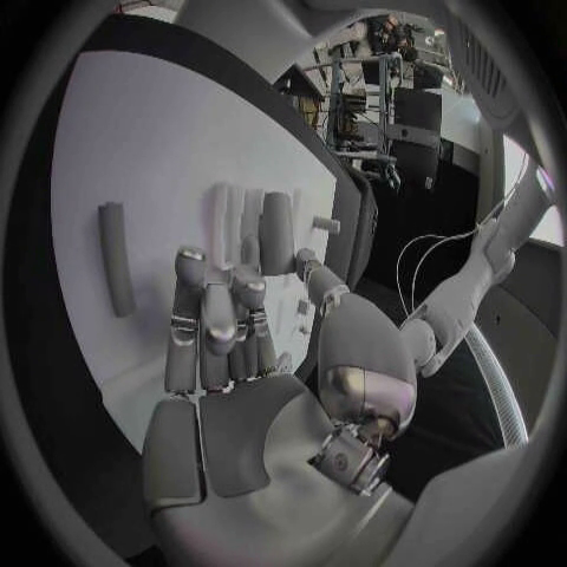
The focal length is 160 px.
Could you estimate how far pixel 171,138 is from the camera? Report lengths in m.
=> 0.072
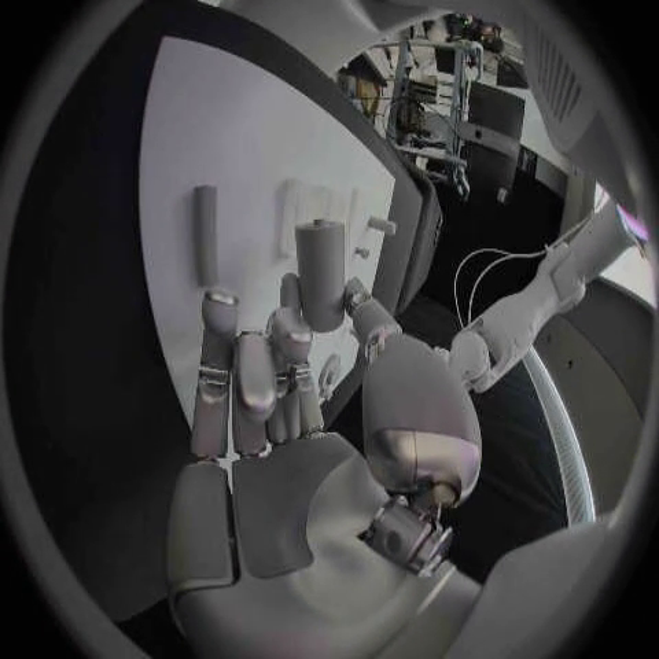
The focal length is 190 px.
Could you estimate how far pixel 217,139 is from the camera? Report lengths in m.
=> 0.082
